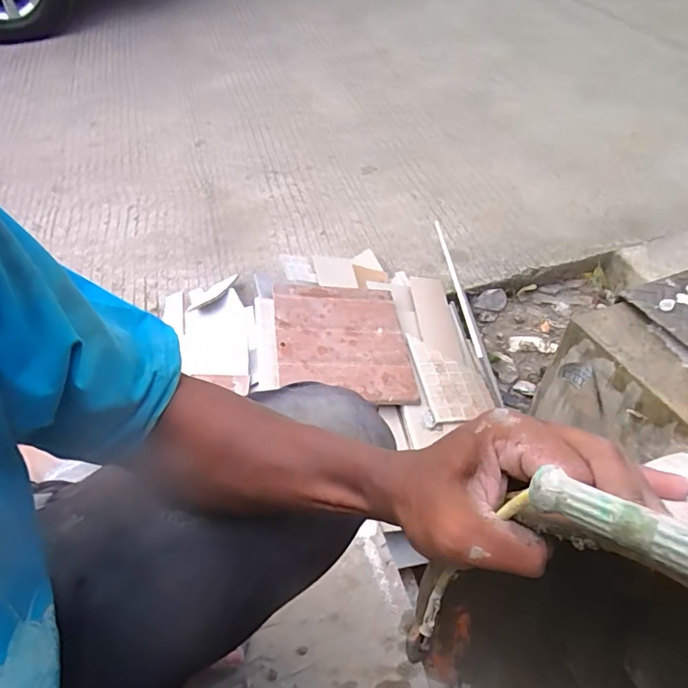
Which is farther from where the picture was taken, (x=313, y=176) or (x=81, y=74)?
(x=81, y=74)

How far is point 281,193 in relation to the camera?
141.7 cm

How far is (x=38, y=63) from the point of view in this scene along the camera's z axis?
203.6 centimetres

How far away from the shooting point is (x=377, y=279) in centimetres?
109.8

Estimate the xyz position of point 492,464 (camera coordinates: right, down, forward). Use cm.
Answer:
(7.0, 5.7, 23.3)

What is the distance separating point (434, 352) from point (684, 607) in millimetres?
578

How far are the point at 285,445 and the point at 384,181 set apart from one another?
50.51 inches

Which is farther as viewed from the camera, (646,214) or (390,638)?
(646,214)

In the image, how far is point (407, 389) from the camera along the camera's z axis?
863mm

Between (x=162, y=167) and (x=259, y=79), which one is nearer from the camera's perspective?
(x=162, y=167)

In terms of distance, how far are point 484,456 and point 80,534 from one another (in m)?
0.320

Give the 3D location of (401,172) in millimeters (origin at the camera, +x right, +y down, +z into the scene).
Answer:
(167, -501, 1447)

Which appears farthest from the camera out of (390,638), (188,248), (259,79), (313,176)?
(259,79)

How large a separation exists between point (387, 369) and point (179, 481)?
22.51 inches

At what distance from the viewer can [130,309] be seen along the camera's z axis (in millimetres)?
370

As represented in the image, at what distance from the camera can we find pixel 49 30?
7.237 feet

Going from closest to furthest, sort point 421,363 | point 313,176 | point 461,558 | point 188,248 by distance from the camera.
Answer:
point 461,558 → point 421,363 → point 188,248 → point 313,176

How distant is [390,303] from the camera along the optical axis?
99.8 cm

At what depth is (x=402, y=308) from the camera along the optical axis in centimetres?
102.4

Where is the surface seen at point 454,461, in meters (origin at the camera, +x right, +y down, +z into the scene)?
(0.053, 0.057, 0.239)

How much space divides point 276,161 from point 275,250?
40.0 centimetres

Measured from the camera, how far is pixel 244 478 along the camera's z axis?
0.320m

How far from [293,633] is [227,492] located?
0.400 meters
